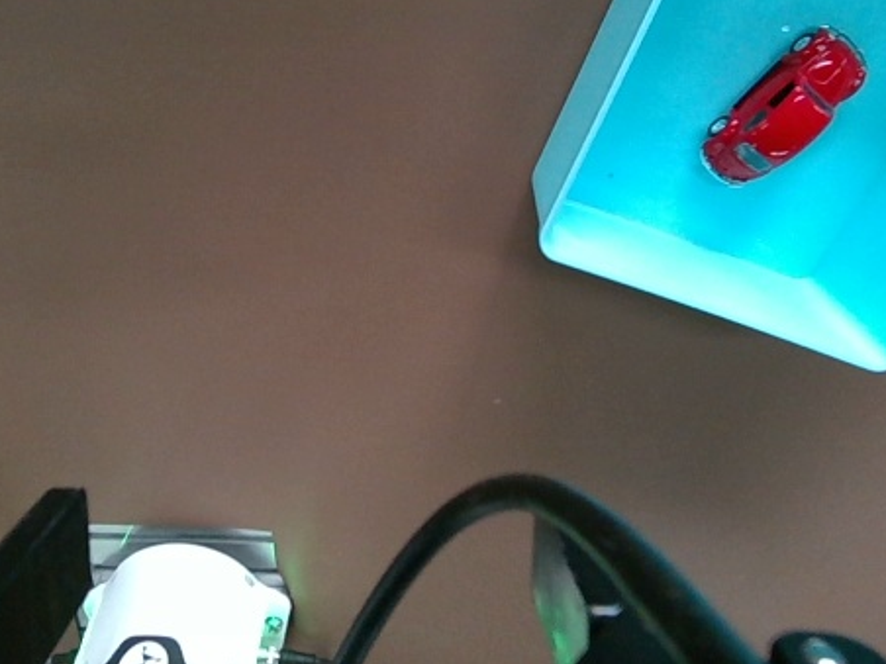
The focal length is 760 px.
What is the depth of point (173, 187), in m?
0.516
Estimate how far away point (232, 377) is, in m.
0.575
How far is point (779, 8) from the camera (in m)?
0.479
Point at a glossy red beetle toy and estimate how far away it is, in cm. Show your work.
Location: (787, 106)
Edge pixels: (757, 82), (812, 138)
Size in pixels = sqrt((812 - 757)^2 + (138 - 82)^2) = 78 px
Physical size: about 4.9 cm
Depth = focal length * physical size / size in pixels = 760 * 4.9 / 78 = 47.7 cm
